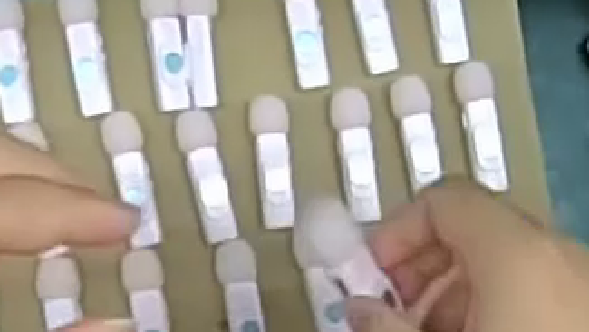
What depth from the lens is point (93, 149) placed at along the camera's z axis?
0.573 m

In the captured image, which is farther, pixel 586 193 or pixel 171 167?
pixel 586 193

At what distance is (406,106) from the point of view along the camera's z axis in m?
0.584

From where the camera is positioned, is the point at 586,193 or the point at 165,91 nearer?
the point at 165,91

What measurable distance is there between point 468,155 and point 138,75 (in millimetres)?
165

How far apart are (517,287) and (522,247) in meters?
0.012

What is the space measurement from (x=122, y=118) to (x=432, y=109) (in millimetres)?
151

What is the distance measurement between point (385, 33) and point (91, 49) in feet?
0.471

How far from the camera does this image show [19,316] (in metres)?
0.565

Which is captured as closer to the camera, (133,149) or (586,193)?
(133,149)

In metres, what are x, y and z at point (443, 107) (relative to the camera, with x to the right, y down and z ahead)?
(0.073, -0.029, 0.590)

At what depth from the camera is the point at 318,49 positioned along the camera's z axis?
1.906 ft

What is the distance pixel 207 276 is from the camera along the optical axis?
576mm

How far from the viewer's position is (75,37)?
1.868ft

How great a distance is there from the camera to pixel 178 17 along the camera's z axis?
0.574 metres

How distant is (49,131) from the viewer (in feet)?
1.882

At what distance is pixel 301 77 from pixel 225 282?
0.106m

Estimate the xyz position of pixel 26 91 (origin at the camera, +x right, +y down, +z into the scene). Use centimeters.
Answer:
(-13.0, -3.6, 57.2)

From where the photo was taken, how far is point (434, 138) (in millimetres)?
582

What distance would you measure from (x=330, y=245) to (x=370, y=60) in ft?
0.692

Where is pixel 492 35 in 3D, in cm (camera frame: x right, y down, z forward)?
(10.0, -6.6, 60.5)
